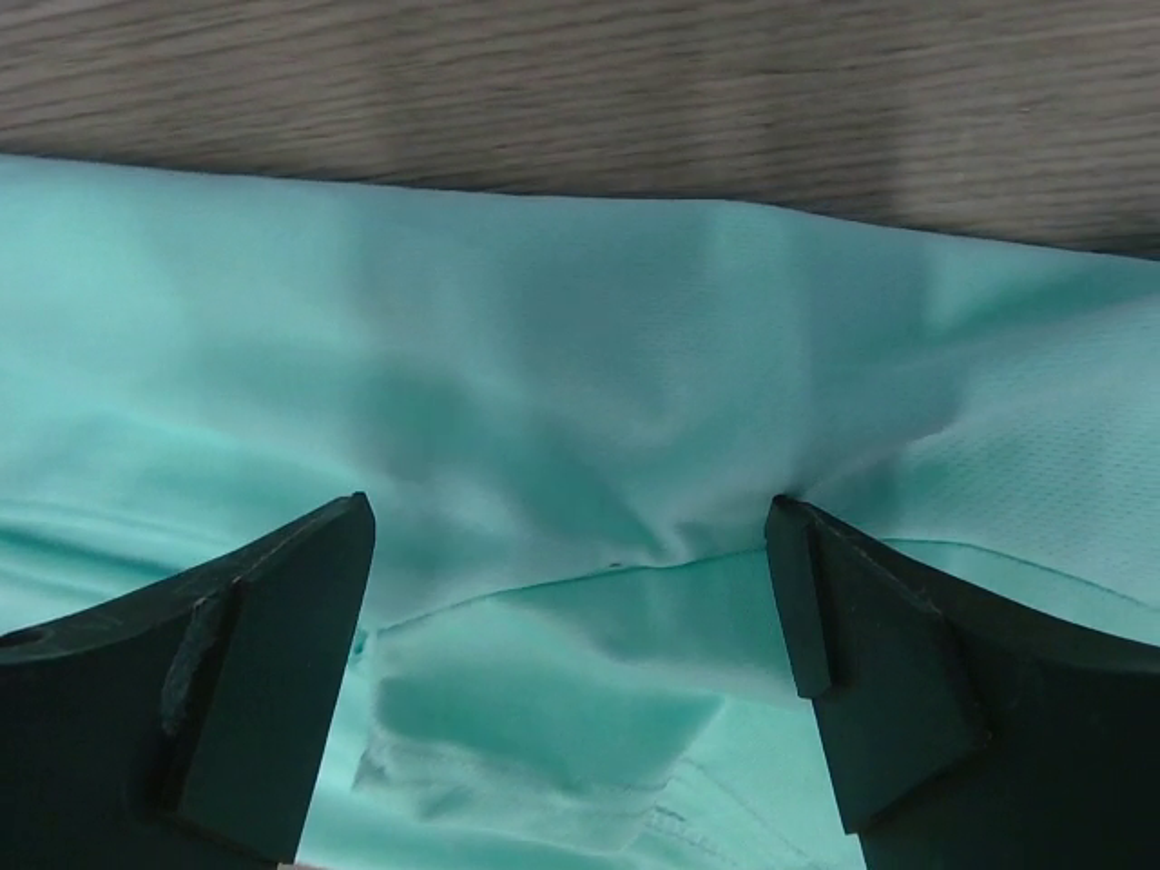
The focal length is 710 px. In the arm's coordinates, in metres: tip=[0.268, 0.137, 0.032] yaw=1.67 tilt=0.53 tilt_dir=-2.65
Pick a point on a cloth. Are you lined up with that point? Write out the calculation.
Cloth: at (570, 394)
Going straight down, the gripper lands at: (577, 504)
Offset right in the picture: about -0.002 m
Offset up in the picture: about 0.024 m
Picture right, in the arm's axes = (cos(yaw), sin(yaw)) = (cos(1.67), sin(1.67)) = (-0.099, 0.995)
Picture up, in the arm's axes = (-sin(yaw), cos(yaw)) = (-0.995, -0.099)
Move = offset right * picture right + offset up * picture up = -0.002 * (-0.099, 0.995) + 0.024 * (-0.995, -0.099) = (-0.024, -0.004) m
Goal = tip + move = (0.268, 0.137) + (-0.024, -0.004) = (0.244, 0.133) m
Distance to move = sqrt((-0.024)^2 + (-0.004)^2) = 0.024 m
Lined up (within 0.02 m)? 0.024 >= 0.02, so no
